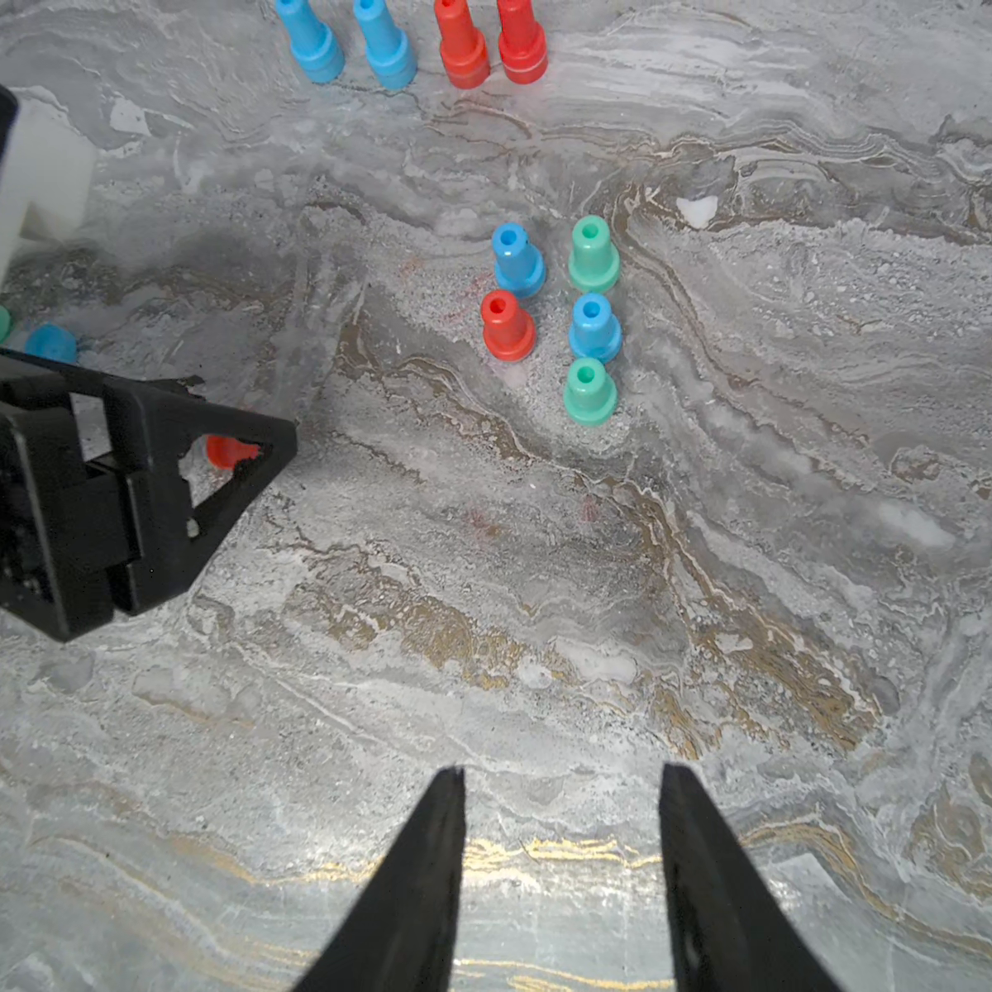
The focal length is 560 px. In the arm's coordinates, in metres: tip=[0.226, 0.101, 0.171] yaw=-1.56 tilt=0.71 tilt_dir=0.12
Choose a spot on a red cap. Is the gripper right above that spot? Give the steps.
Red cap: at (506, 321)
Going straight down, the gripper lands at: (605, 696)
Offset right in the image ≈ -0.043 m
Offset up in the image ≈ 0.154 m
Image right, in the arm's axes = (cos(yaw), sin(yaw)) = (cos(-1.56), sin(-1.56)) = (0.011, -1.000)
Image up, in the arm's axes = (-sin(yaw), cos(yaw)) = (1.000, 0.011)
Move = offset right * image right + offset up * image up = -0.043 * (0.011, -1.000) + 0.154 * (1.000, 0.011) = (0.154, 0.045) m
Target = tip + move = (0.226, 0.101) + (0.154, 0.045) = (0.380, 0.146) m
Length of the move = sqrt(0.154^2 + 0.045^2) = 0.160 m
Lined up (within 0.02 m)? 0.160 >= 0.02, so no
